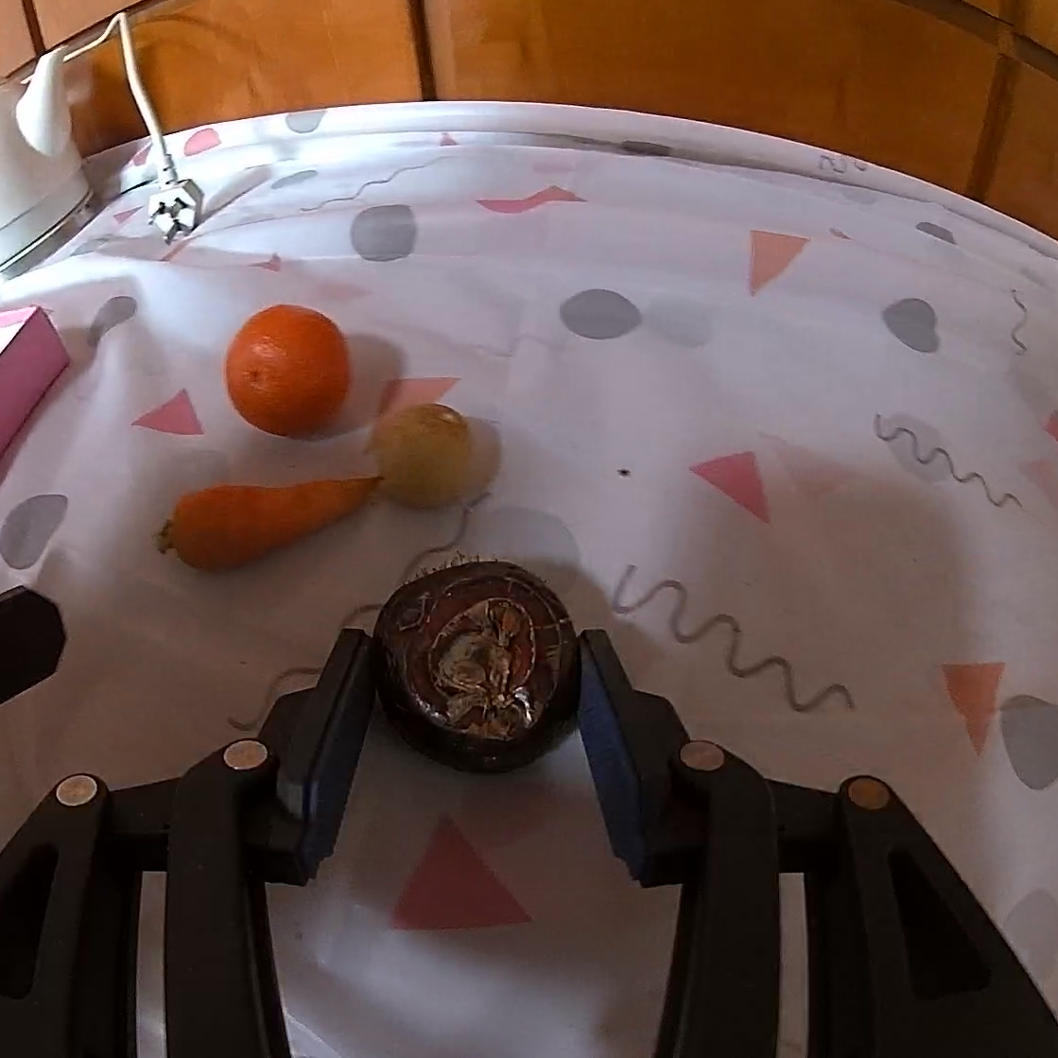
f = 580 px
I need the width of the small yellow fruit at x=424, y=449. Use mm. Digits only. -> 26
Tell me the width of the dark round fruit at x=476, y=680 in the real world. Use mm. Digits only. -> 38
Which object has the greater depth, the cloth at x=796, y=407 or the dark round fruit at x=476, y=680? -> cloth
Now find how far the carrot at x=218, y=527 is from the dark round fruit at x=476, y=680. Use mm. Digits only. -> 75
